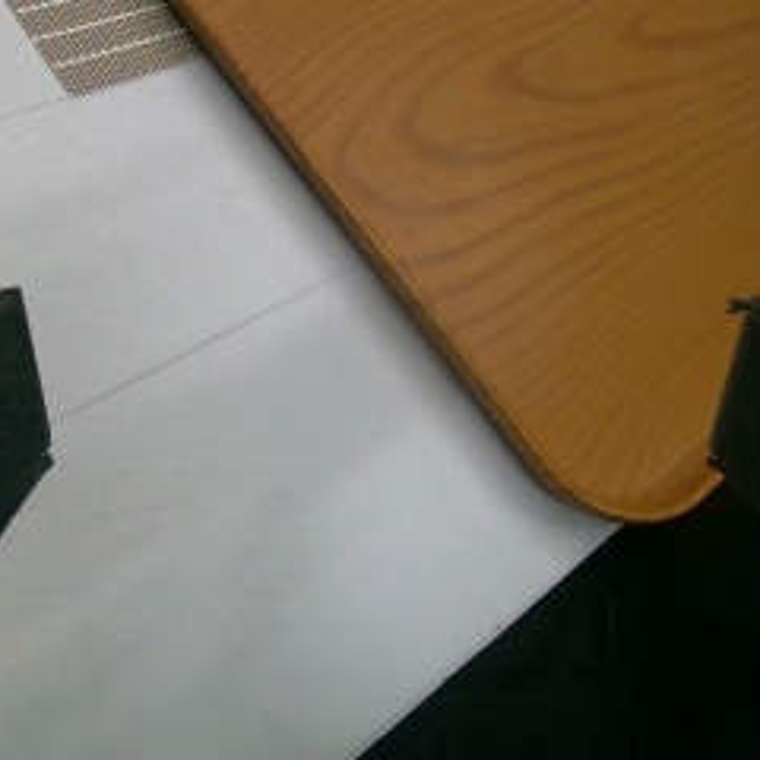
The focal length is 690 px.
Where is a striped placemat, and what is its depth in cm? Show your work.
Pixel: (106, 39)
Endpoints: (36, 47), (197, 47)
Span in the image = 197 - 36 = 161 px
Actual span ≈ 5.1 cm
Distance = focal length × actual span / span in the image = 690 × 5.1 / 161 = 21.9 cm
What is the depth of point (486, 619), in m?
0.18
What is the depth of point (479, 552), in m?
0.18
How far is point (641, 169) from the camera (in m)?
0.25
